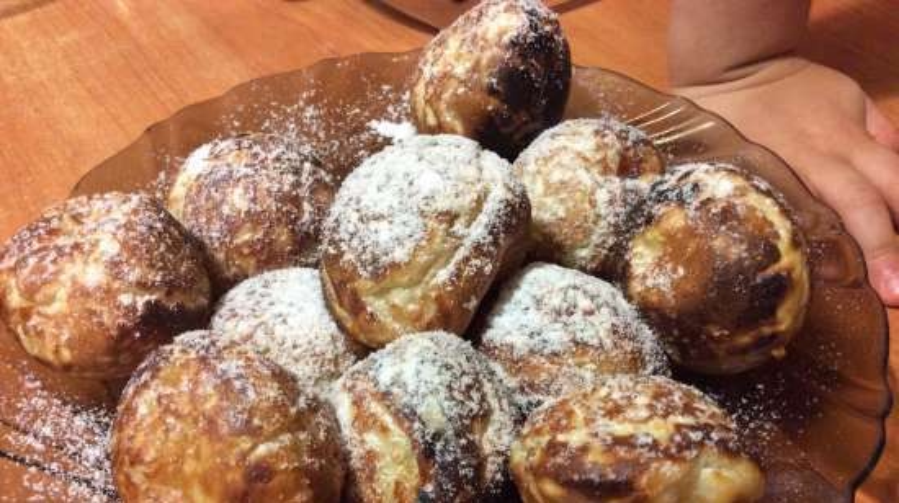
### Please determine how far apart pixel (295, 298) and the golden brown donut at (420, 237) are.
35 millimetres.

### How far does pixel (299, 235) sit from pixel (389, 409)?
64 millimetres.

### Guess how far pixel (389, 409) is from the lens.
256 millimetres.

